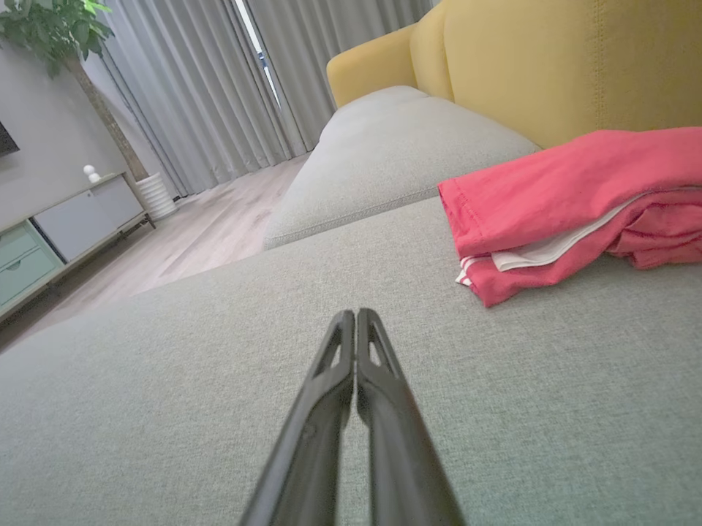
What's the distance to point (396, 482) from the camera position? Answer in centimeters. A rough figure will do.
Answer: Approx. 6 cm
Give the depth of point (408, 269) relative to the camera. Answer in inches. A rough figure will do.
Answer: Approx. 12 in
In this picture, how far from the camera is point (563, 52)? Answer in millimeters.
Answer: Approx. 550 mm
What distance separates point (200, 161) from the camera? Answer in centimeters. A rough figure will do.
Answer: Approx. 384 cm
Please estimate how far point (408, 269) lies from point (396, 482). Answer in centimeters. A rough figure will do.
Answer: Approx. 25 cm
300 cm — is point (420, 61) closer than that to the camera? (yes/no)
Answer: Yes
